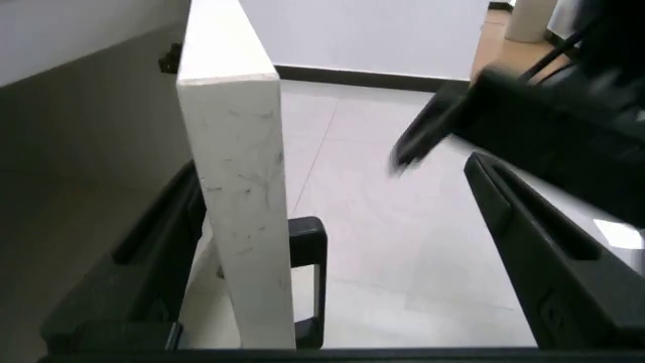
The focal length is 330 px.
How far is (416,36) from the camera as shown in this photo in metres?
1.170

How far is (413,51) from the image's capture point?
1188 mm

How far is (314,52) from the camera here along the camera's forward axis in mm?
1221

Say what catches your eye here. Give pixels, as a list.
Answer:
- black handle (306,271)
